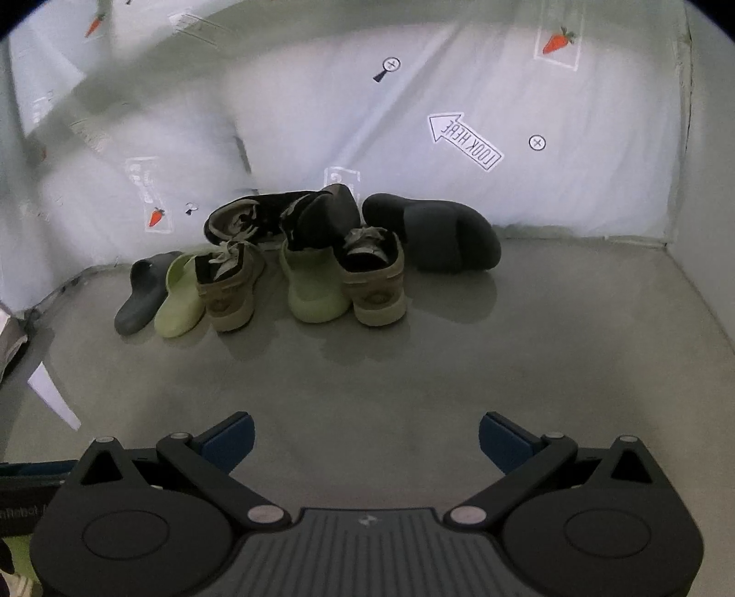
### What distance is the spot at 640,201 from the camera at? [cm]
47.3 centimeters

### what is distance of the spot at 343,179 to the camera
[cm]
60.6 centimeters

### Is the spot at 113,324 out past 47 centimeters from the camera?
yes

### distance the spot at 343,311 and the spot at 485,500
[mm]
440 millimeters

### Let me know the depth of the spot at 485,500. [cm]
6.1 centimeters

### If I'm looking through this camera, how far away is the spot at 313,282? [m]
0.517 meters

